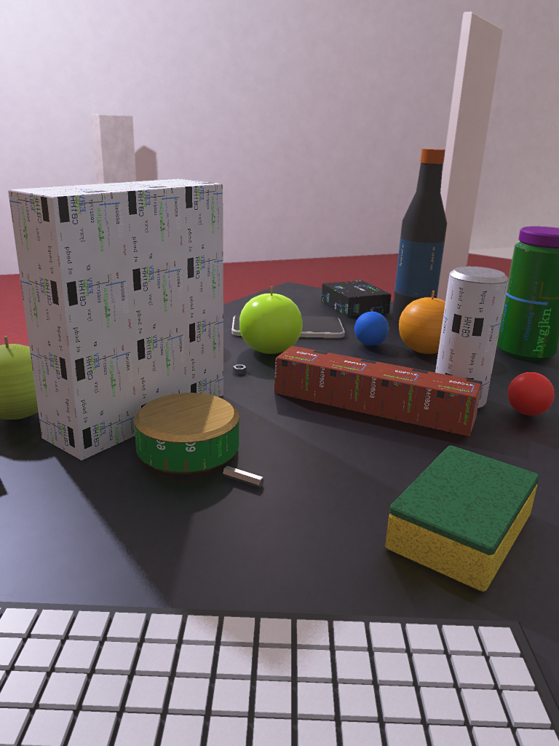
Q1. Depth reading at the ball at <530, 393>? Answer in a sentence.
A1. The depth of the ball at <530, 393> is 56.2 cm.

Q2. What's the camera's distance to the point at <249, 184>? Answer in a sentence.
A2. Looking through the camera, the point at <249, 184> is about 423.6 cm away.

Q3. For this image, determine the depth of the box at <355, 298>. Answer in a sentence.
A3. From where the picture was taken, the box at <355, 298> is about 85.9 cm away.

Q4. Is the point at <51, 323> more remote from the camera than the point at <185, 294>? (Y/N)
A4. N

Q5. Give me the range from the camera to the point at <49, 156>. Answer in a sentence.
A5. The camera is separated from the point at <49, 156> by 369.8 cm.

Q6. how much farther is the point at <88, 275> compared to the point at <40, 651>
Answer in a sentence.
A6. The point at <88, 275> is more remote from the camera than the point at <40, 651> by 15.2 cm.

Q7. Find the distance between the point at <498, 543> and the camera. Answer in a sentence.
A7. The estimated depth of the point at <498, 543> from the camera is 35.0 cm.

